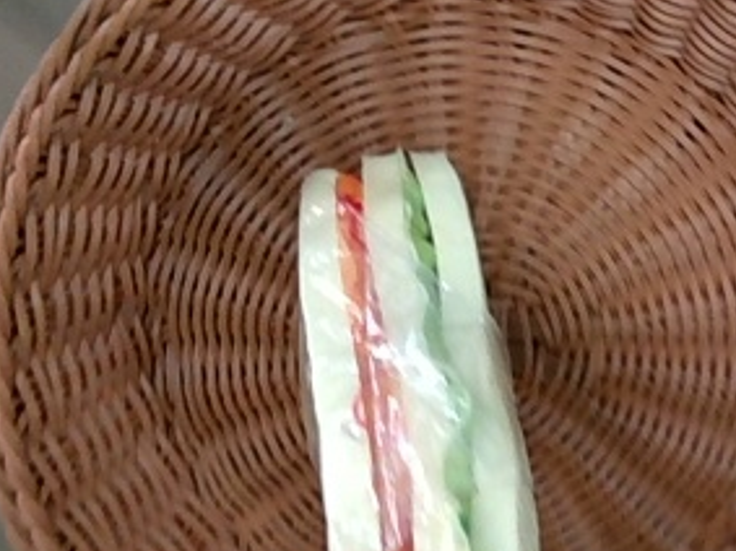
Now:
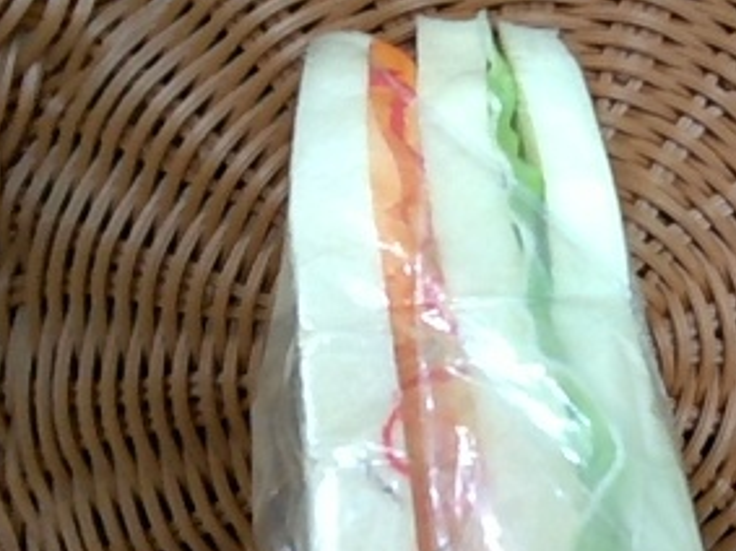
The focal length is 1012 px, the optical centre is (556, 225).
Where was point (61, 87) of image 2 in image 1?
[169, 211]
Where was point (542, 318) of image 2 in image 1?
[433, 338]
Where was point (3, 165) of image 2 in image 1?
[145, 261]
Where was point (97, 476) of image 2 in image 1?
[227, 434]
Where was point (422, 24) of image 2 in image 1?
[365, 161]
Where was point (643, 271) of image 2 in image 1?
[534, 276]
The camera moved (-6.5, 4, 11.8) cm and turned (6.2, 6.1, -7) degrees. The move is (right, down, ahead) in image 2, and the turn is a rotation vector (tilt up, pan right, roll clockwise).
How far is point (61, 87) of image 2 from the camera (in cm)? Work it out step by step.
Match in image 1: (169, 211)
Lens distortion: small
Without the rotation = (169, 211) rotated by (-6.2, -6.1, 7) degrees = (37, 266)
Shift in y = 266 - 87 = 179 px
Pixels from centre = 266 - 225 = 41 px
Depth = (focal length · move down - pixels from centre · move ahead) / shift = (1012 · 4 - 41 · 11.8) / 179 = (4048 - 483.8) / 179 = 3564.2 / 179 = 19.9 cm
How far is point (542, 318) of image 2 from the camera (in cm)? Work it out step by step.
Match in image 1: (433, 338)
Lens distortion: small
Without the rotation = (433, 338) rotated by (-6.2, -6.1, 7) degrees = (298, 431)
Shift in x = 298 - 542 = -244 px
Pixels from centre = 298 - 556 = -258 px
Depth = (focal length · move right - pixels from centre · move ahead) / shift = (1012 · (-6.5) - (-258) · 11.8) / (-244) = (-6578 - (-3044.4)) / (-244) = -3533.6 / (-244) = 14.5 cm
